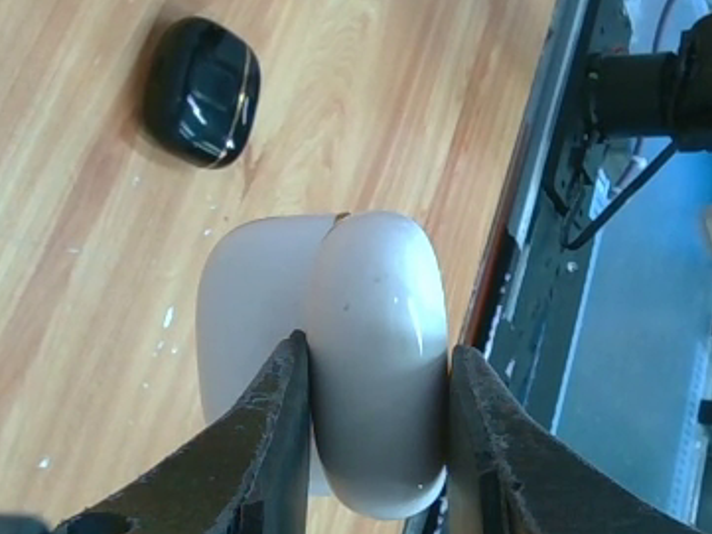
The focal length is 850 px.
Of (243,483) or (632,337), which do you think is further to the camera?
(632,337)

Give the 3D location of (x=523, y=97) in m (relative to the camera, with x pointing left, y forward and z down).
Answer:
(-0.113, 0.570, -0.114)

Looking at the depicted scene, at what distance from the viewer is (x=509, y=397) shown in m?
0.121

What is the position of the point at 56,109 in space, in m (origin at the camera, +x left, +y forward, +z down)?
(0.100, 0.290, -0.053)

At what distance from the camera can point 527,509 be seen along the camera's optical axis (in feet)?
0.264

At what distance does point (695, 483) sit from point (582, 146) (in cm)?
51.8

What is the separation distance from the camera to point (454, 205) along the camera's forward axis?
50.2 cm

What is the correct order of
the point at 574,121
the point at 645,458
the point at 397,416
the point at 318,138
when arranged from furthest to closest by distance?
the point at 645,458 > the point at 574,121 > the point at 318,138 > the point at 397,416

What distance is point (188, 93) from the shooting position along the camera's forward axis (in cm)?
30.9

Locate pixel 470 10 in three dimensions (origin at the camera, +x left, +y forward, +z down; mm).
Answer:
(-69, 508, -154)

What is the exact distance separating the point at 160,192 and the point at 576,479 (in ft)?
0.856

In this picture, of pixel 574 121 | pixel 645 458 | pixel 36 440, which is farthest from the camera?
pixel 645 458

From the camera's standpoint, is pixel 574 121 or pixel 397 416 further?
pixel 574 121

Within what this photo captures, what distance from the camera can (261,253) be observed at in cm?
16.0

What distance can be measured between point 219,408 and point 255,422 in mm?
60

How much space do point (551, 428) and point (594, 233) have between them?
15.1cm

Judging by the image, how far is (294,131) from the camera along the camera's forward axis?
1.271ft

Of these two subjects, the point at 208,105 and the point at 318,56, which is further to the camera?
the point at 318,56

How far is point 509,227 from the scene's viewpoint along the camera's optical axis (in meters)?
0.569

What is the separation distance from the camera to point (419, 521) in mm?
494

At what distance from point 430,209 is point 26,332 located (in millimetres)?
255

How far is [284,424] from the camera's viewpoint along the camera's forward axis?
0.109 meters
